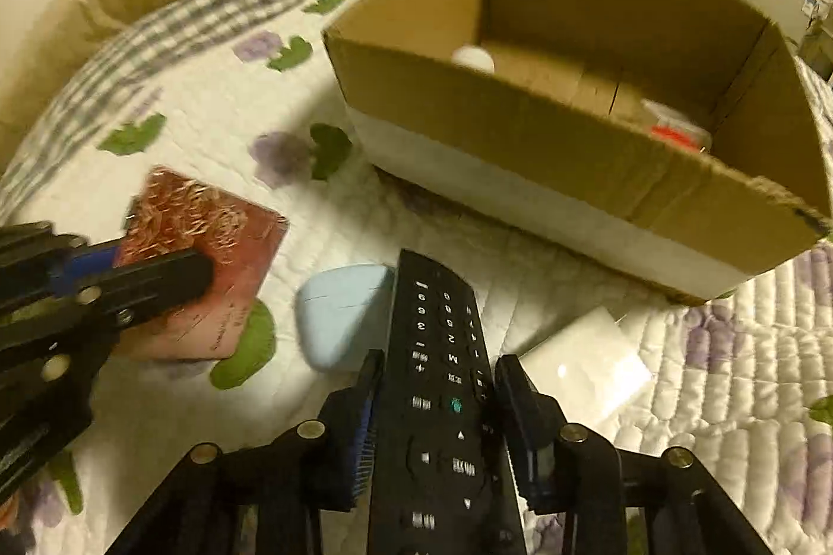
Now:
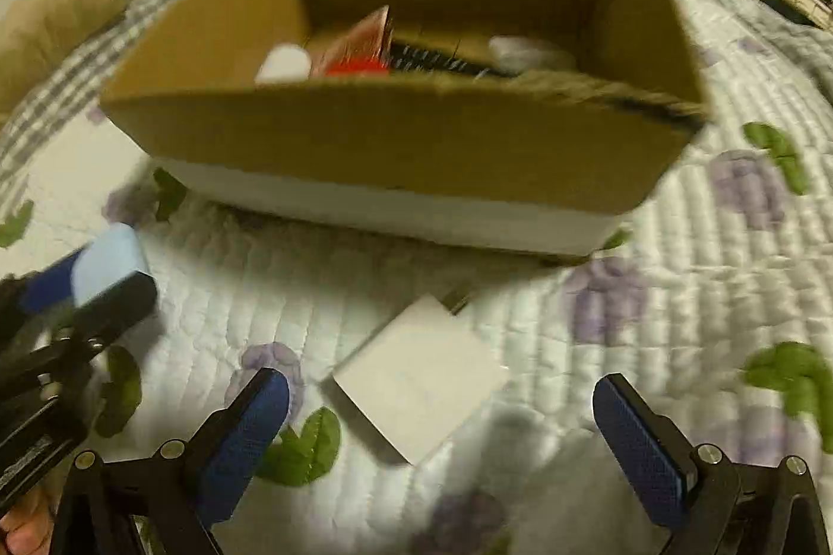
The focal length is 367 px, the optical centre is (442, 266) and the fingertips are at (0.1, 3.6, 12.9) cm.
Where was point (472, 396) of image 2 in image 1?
[625, 396]
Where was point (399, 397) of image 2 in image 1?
[573, 386]
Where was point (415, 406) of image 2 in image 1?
[584, 395]
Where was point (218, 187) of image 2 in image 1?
[406, 160]
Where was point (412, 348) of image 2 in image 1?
[587, 349]
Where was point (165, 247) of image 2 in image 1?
[326, 207]
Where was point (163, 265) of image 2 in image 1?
[323, 226]
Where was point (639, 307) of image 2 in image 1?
[735, 347]
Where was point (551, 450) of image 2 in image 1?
[664, 447]
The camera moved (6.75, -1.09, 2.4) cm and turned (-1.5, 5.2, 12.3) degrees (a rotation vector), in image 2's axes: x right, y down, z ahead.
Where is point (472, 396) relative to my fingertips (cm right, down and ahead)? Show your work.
Match in image 1: (625, 396)
Lens distortion: too large to triangulate
Depth by eye ≈ 12.5 cm
Right of the camera ≈ 1.0 cm
Down from the camera ≈ 4.7 cm
Offset = (right, down, depth) - fingertips = (1.0, 4.7, 12.5) - (0.1, 3.6, 12.9) = (0.9, 1.1, -0.4) cm
Is that point where the fingertips would close? yes
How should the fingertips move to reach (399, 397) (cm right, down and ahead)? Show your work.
Match in image 1: (573, 386)
Lens distortion: too large to triangulate
Depth by eye ≈ 12.7 cm
Right of the camera ≈ -1.6 cm
Down from the camera ≈ 4.8 cm
Offset = (right, down, depth) - fingertips = (-1.6, 4.8, 12.7) - (0.1, 3.6, 12.9) = (-1.7, 1.2, -0.2) cm
Is that point where the fingertips would close? maybe
